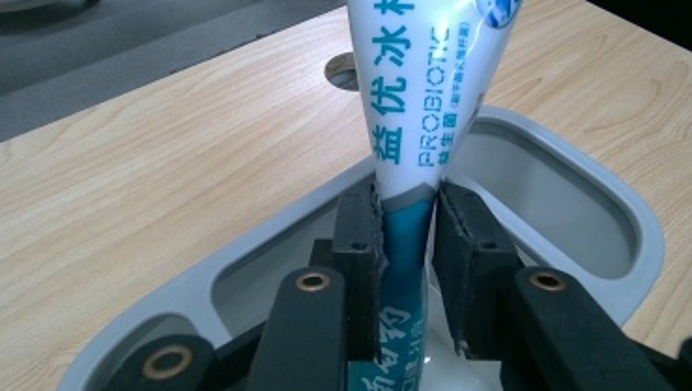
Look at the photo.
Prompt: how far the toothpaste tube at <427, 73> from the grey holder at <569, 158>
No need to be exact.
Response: roughly 75 mm

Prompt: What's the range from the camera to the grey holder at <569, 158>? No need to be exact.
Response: roughly 125 mm

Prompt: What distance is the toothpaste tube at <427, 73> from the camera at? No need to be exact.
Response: roughly 75 mm

